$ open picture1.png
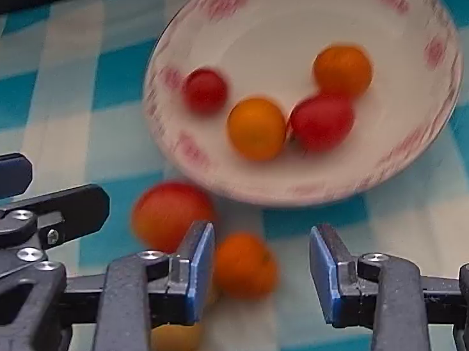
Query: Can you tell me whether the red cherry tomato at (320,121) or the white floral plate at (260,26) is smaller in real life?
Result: The red cherry tomato
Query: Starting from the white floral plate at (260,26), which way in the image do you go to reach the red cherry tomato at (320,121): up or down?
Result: Down
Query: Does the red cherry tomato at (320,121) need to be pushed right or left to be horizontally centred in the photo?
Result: Left
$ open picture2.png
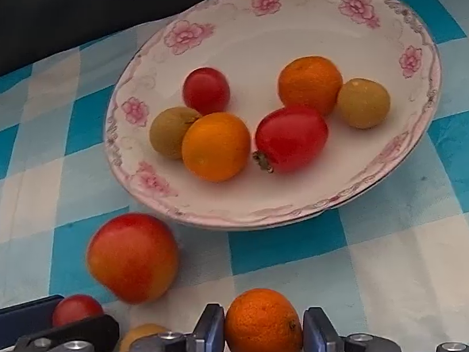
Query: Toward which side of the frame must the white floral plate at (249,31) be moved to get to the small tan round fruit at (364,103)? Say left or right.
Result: Right
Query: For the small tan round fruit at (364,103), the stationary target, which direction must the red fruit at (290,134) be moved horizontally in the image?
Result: Right
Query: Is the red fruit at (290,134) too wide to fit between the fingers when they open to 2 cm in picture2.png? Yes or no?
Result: Yes
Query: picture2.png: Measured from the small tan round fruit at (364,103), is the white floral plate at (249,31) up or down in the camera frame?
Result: Up
